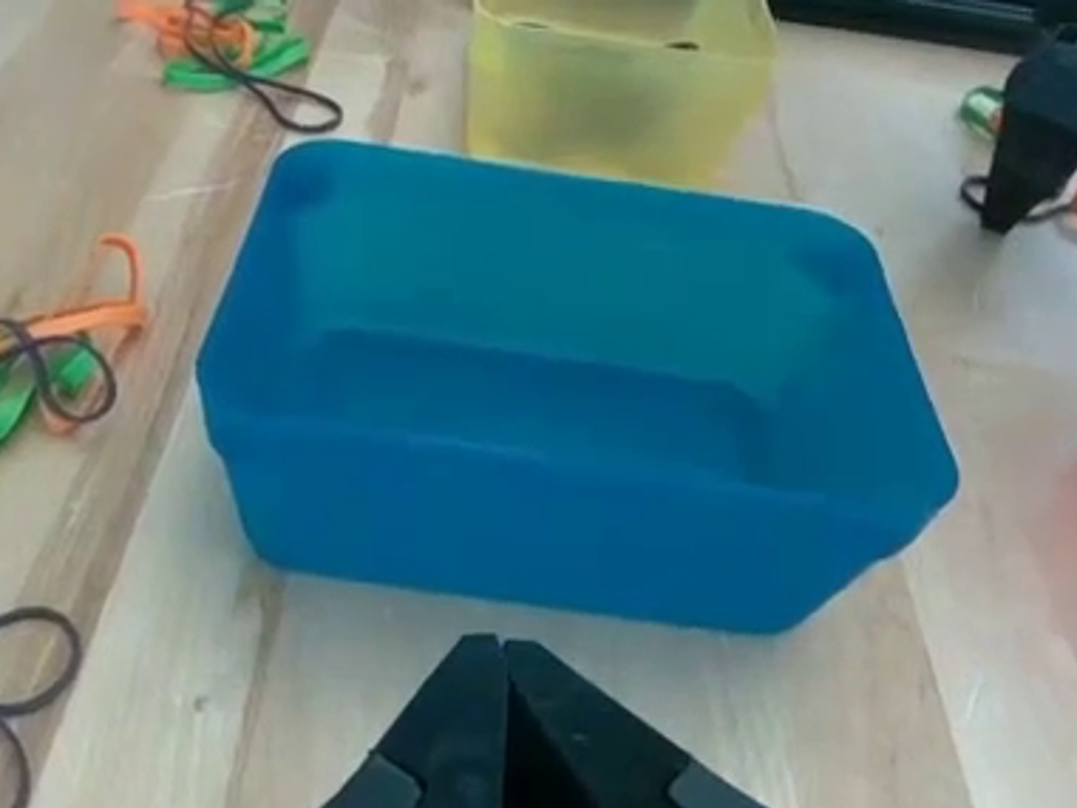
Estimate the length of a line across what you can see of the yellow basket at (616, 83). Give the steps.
Actual span ≈ 12.1 cm
Edge pixels: (469, 93), (766, 93)
Span in the image = 766 - 469 = 297 px
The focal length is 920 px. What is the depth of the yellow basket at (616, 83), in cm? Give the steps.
Depth = focal length · actual span / span in the image = 920 · 12.1 / 297 = 37.5 cm
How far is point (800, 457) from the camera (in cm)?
29.9
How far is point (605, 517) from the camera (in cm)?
22.7
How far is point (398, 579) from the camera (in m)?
0.261
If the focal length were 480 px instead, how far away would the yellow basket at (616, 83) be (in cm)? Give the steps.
Depth = focal length · actual span / span in the image = 480 · 12.1 / 297 = 19.6 cm
